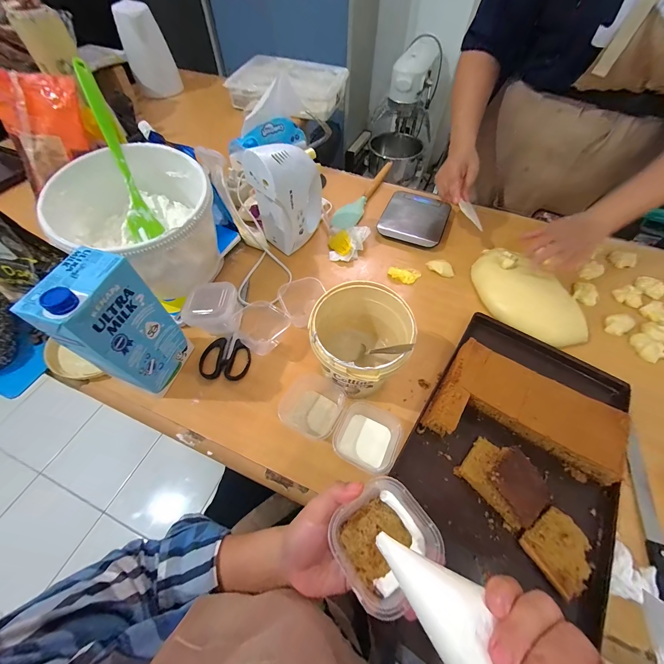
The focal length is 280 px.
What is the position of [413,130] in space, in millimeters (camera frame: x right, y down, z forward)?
(490, -1208, 1697)

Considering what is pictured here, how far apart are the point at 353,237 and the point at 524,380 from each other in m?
0.390

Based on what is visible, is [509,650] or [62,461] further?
[62,461]

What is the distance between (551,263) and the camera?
0.522 metres

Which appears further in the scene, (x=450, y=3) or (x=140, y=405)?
(x=450, y=3)

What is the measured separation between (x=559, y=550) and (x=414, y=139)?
78.35 inches

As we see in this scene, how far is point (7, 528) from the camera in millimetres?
1255

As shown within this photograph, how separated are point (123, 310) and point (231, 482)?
0.404m

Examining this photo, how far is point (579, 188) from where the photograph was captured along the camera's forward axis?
1.978 ft

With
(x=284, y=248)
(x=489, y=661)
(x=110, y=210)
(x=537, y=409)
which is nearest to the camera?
(x=489, y=661)

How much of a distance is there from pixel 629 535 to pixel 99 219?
0.835 meters

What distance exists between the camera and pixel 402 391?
438mm

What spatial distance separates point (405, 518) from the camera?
25.3 centimetres

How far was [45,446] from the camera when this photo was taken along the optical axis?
4.252 ft

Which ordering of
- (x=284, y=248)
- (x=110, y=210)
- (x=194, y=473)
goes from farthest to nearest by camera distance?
(x=194, y=473), (x=284, y=248), (x=110, y=210)

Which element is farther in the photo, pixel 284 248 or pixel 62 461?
pixel 62 461

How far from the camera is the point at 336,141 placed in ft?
6.117

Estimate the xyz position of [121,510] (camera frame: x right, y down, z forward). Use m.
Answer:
(-0.777, 0.657, 1.044)

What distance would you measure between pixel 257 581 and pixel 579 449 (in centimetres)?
39.2

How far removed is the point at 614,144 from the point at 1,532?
95.46 inches

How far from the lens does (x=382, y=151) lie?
175.9 centimetres

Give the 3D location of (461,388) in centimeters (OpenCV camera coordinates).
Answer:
(17.9, 7.8, 39.1)

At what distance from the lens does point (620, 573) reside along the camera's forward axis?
1.005 feet
